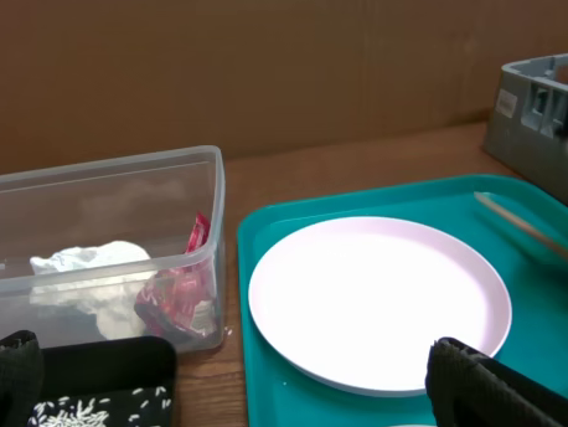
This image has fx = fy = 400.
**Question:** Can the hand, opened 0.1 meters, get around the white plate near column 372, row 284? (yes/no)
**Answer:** no

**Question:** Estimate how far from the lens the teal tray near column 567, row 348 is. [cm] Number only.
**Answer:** 26.0

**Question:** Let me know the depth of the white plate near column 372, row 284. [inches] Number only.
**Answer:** 13.0

